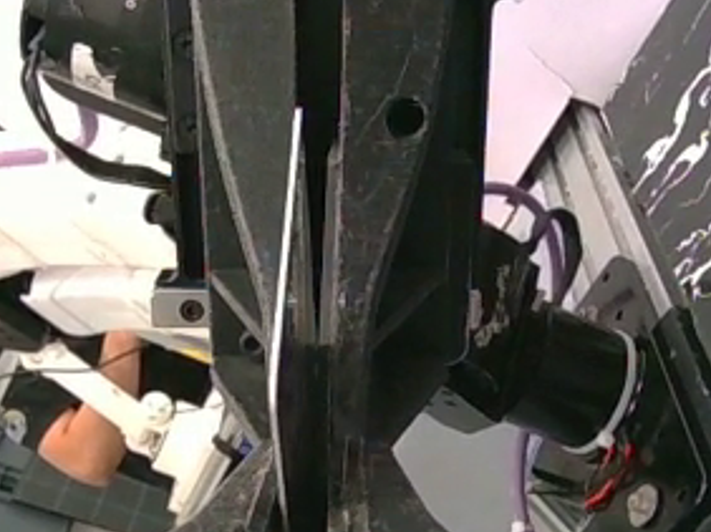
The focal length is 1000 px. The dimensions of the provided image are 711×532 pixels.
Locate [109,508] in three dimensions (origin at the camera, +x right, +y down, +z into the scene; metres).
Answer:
(-0.680, 0.671, 2.709)

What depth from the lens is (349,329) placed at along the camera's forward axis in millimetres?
175

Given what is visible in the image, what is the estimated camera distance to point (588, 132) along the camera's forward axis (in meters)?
0.70

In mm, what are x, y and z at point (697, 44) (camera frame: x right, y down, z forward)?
(200, -129, 588)

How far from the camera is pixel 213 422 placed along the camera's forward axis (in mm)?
1409

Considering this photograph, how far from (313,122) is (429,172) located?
0.096ft

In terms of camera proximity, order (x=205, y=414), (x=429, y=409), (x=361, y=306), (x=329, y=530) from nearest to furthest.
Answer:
(x=329, y=530)
(x=361, y=306)
(x=429, y=409)
(x=205, y=414)

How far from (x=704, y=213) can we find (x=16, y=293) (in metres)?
0.36

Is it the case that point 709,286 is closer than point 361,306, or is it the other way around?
point 361,306

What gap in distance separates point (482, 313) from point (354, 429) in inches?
10.09

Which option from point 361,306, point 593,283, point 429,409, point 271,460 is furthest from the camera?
point 593,283

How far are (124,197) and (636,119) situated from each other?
1.164 ft

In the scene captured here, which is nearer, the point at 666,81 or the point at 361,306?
the point at 361,306

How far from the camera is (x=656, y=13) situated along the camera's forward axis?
0.69 m

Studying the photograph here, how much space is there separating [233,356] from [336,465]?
68 millimetres

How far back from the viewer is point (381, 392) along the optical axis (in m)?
0.21

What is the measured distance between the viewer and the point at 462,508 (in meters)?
0.63

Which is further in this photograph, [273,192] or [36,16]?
[36,16]

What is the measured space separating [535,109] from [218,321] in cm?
55.7

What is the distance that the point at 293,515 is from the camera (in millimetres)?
161

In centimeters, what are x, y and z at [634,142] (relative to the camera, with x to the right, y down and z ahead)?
(17.1, -7.5, 61.4)

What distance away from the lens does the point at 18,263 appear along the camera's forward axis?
19.14 inches

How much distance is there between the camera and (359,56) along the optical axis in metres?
0.20
